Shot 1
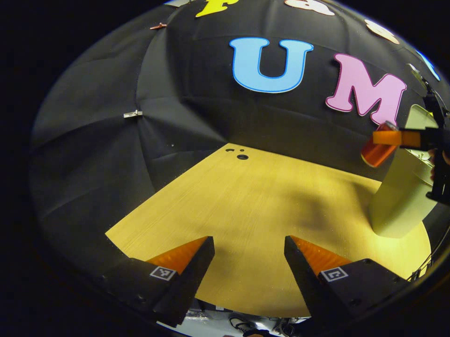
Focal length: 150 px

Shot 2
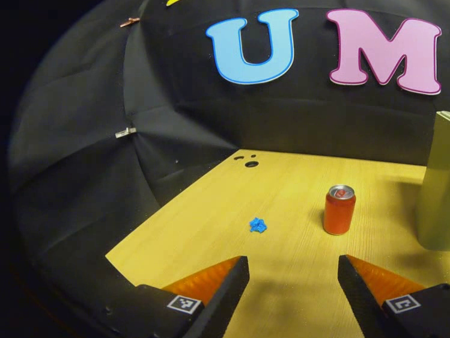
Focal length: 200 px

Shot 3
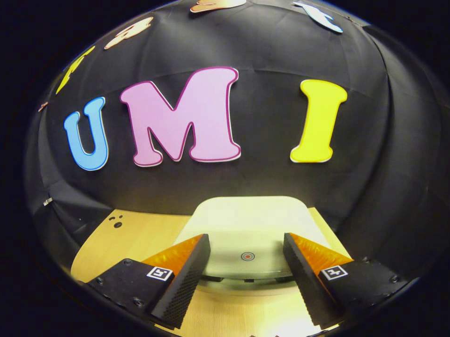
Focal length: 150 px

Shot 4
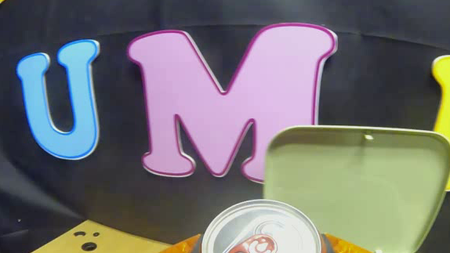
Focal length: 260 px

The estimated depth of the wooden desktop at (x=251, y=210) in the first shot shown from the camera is 39 cm.
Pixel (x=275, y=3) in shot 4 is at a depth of 33 cm.
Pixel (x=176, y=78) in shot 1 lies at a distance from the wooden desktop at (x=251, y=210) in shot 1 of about 79 cm.
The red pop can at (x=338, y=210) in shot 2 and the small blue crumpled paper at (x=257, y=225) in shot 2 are 19 cm apart.
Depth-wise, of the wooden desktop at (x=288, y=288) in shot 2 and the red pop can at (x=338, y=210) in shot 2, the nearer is the wooden desktop.
